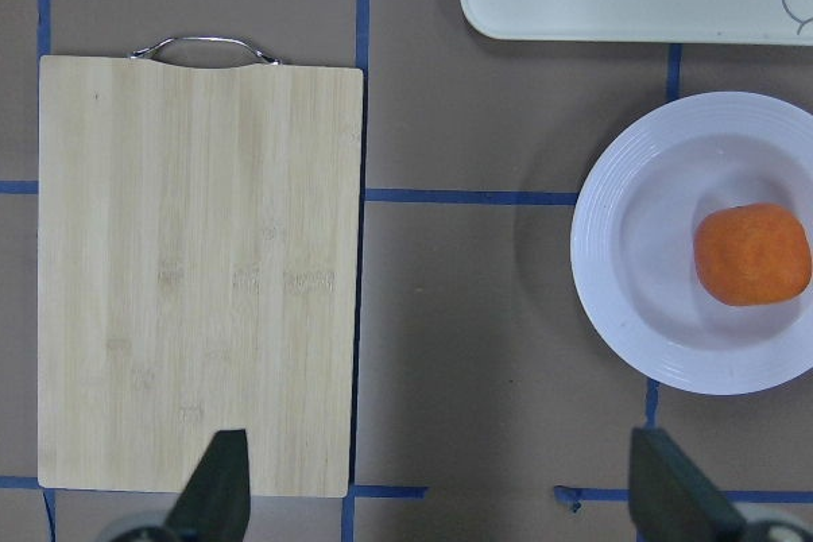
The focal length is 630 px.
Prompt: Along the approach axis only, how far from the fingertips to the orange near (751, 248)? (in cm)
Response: 27.7 cm more.

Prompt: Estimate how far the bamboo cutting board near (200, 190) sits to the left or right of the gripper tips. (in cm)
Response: It's 15.3 cm left.

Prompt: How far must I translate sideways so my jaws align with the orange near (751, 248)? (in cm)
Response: 24.0 cm right, more or less.

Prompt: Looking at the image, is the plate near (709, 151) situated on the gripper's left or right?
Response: Right, that's it.

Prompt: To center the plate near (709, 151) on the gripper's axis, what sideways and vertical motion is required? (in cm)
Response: It's 22.7 cm right and 7.4 cm up.

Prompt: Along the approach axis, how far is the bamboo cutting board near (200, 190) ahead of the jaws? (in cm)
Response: Estimated 31.2 cm.

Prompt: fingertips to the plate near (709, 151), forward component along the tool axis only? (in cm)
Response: 31.8 cm ahead.

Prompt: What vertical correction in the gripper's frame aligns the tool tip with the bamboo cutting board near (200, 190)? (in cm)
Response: You'd move 4.5 cm up.

